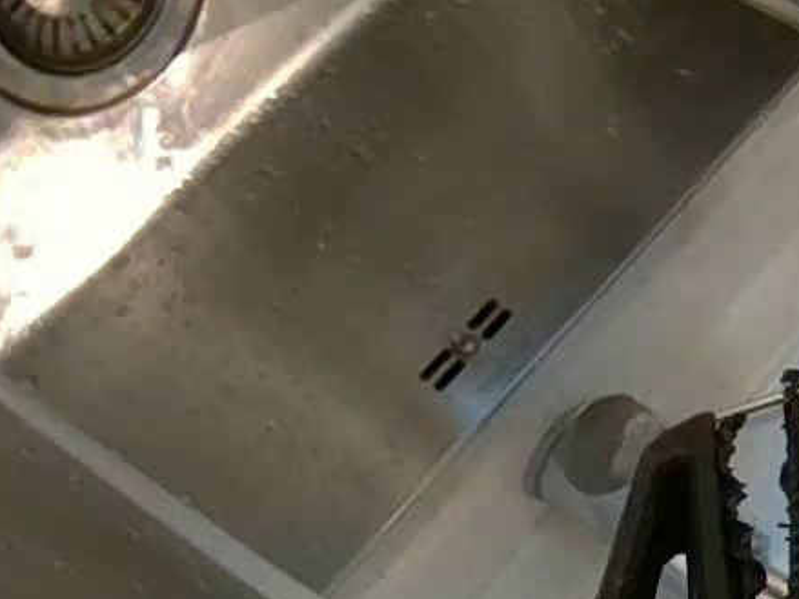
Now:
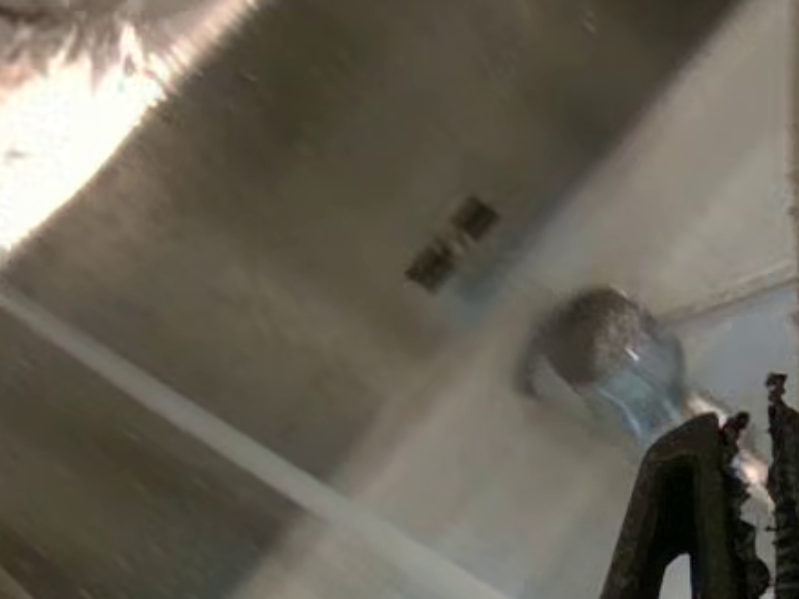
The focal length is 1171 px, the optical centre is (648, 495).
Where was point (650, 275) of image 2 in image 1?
[665, 381]
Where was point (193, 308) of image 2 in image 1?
[200, 402]
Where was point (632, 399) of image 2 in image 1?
hidden
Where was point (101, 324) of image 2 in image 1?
[105, 416]
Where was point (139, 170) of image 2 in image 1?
[152, 259]
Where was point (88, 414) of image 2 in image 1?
[87, 507]
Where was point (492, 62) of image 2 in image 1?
[512, 164]
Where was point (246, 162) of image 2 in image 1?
[261, 257]
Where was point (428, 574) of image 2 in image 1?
out of view
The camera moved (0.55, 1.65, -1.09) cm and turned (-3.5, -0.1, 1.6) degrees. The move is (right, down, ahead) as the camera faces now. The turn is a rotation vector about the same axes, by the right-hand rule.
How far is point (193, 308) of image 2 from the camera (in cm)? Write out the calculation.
Match in image 1: (200, 402)
Lens distortion: small
Without the rotation = (200, 402) rotated by (3.5, 0.1, -1.6) degrees = (196, 342)
Parallax in y = 342 - 308 = 34 px
Pixels from centre = 342 - 495 = -153 px
Depth = (focal length × move down - pixels from centre × move ahead) / parallax = (1171 × 1.65 - (-153) × (-1.09)) / 34 = (1932.15 - 166.77) / 34 = 1765.38 / 34 = 51.9 cm
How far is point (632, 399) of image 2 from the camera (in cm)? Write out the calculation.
Match in image 1: hidden, so can't triangulate
Depth by eye ≈ 59.4 cm
